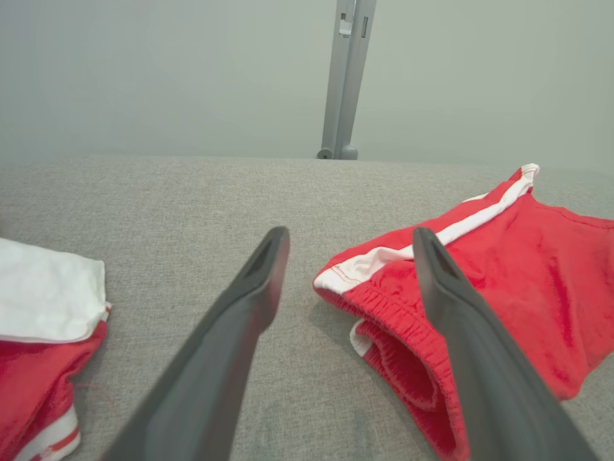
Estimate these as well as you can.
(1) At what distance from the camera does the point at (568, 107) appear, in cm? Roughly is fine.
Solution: around 70 centimeters
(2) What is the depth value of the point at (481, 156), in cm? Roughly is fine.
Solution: around 77 centimeters
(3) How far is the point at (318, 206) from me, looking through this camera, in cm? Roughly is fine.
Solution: around 31 centimeters
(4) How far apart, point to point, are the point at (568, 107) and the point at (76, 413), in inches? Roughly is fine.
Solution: around 40 inches
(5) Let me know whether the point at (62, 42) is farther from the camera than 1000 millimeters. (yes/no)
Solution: no
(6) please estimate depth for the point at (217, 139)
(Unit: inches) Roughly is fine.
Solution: around 26 inches
